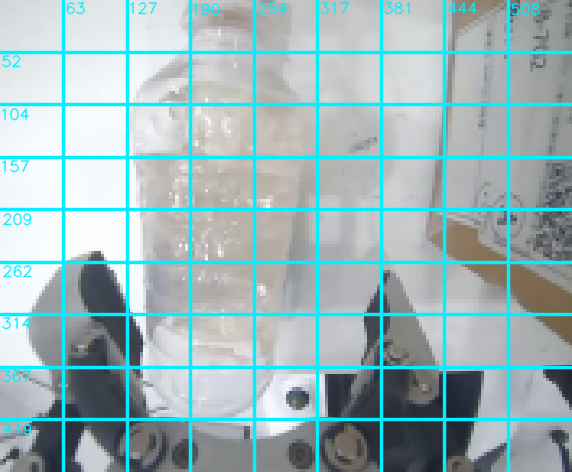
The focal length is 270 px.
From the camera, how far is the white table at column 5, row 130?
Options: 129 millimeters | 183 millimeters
129 millimeters
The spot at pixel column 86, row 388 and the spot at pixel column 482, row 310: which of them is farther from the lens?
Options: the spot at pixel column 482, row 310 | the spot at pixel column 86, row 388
the spot at pixel column 482, row 310
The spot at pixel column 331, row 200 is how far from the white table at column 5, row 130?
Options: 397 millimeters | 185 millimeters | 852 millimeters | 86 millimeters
185 millimeters
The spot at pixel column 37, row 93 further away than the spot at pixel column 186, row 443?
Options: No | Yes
Yes
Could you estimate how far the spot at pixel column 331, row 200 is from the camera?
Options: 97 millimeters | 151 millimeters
151 millimeters
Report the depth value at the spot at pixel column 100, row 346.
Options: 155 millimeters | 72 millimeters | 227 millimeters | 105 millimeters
72 millimeters
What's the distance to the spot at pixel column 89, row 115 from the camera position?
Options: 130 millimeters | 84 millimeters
130 millimeters
